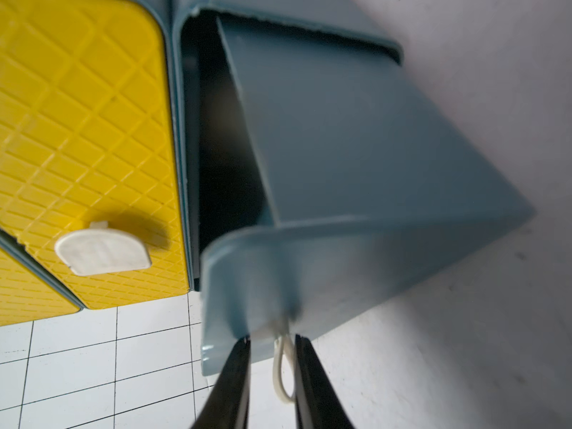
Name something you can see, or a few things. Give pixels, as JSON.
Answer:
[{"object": "white handle", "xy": [281, 371]}, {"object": "teal bottom drawer", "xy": [363, 149]}]

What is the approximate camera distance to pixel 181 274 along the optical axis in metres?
0.169

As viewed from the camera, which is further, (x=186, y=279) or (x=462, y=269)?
(x=186, y=279)

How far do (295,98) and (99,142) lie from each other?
71mm

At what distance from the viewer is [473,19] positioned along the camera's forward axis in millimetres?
68

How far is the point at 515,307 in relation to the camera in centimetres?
6.5

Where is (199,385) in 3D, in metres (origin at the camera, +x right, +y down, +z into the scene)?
(-0.214, 0.392, 0.575)

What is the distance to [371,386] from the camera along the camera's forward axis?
0.384 ft

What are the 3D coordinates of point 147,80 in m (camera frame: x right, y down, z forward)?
(-0.041, -0.037, 0.069)

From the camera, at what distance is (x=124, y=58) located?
63mm

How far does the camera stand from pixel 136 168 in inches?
3.57

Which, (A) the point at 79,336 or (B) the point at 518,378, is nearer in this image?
(B) the point at 518,378

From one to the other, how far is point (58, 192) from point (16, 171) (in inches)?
0.52

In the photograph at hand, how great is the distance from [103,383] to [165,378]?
13.0 cm

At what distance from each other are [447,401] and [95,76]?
14.3 centimetres

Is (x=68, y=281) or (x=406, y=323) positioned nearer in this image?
(x=406, y=323)

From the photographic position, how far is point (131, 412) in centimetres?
51.2

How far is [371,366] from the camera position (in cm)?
11.5
